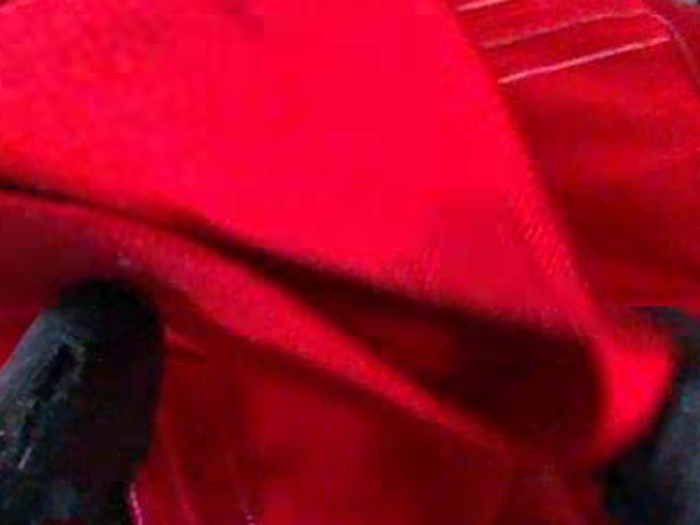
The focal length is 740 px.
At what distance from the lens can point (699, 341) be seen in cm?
7.9

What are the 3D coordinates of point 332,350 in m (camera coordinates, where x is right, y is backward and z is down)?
(-0.002, -0.089, 0.011)

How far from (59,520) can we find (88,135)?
4.3 centimetres

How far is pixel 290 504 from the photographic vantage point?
0.105 metres

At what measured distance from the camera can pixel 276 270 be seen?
0.089 metres

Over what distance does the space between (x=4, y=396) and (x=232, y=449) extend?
0.171 feet

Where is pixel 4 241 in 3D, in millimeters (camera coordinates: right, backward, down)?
(-40, -82, -2)

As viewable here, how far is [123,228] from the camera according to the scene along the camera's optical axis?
0.081 meters

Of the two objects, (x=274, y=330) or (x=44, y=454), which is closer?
(x=44, y=454)

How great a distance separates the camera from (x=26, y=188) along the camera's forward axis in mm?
81

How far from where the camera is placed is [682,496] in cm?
7.2

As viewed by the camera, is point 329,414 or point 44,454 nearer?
point 44,454

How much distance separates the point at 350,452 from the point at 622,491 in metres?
0.041

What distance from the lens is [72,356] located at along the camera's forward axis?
0.072 metres

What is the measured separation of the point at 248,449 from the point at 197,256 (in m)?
0.042

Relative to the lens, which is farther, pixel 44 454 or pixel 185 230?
pixel 185 230

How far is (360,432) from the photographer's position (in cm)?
10.7

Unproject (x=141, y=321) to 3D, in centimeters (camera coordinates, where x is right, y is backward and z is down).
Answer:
(-2.4, -8.1, 0.7)

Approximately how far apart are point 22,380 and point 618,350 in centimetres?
6.1

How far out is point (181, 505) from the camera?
113 mm
